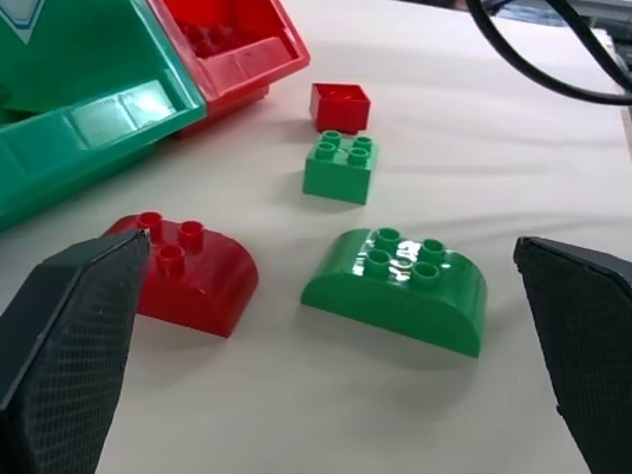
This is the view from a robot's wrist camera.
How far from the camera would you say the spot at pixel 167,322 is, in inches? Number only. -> 7.3
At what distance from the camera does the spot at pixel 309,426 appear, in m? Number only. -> 0.155
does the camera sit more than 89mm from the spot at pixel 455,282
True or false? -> True.
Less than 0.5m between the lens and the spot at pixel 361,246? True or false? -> True.
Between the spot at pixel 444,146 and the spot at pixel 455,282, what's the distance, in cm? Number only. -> 17.0
